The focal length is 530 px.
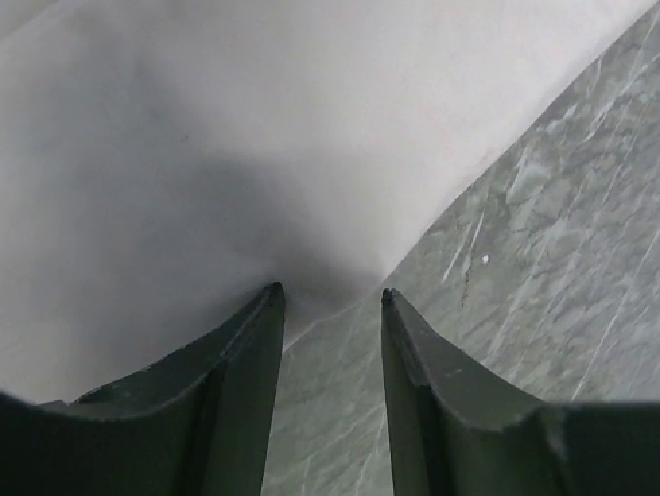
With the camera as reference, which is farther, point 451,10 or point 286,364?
point 286,364

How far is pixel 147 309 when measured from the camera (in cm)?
12.8

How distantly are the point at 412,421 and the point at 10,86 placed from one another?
3.66 inches

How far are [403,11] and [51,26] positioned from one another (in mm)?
81

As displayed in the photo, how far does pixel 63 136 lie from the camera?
10.6 cm

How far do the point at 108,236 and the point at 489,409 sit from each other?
0.088 meters

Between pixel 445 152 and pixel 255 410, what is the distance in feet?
0.308

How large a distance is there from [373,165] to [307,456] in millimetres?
109

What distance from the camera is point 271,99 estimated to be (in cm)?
12.4

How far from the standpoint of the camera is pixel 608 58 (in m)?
0.199

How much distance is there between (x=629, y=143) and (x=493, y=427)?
0.777 ft

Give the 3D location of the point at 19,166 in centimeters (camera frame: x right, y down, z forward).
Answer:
(-6.1, -1.6, 10.4)

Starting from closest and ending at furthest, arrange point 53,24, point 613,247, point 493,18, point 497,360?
1. point 53,24
2. point 493,18
3. point 497,360
4. point 613,247

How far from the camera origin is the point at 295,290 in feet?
0.493

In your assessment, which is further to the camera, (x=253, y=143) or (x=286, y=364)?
(x=286, y=364)

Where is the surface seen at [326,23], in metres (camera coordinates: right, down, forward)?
(-0.001, -0.053, 0.124)

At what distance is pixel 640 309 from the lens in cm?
31.1

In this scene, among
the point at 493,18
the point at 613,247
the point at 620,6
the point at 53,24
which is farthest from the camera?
the point at 613,247

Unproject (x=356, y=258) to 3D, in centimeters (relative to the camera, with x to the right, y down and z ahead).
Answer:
(0.8, 0.3, 15.5)

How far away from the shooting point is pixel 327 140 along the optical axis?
0.136 metres

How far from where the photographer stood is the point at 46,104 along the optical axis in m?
0.102

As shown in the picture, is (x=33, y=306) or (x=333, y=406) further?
(x=333, y=406)

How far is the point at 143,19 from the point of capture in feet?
0.342
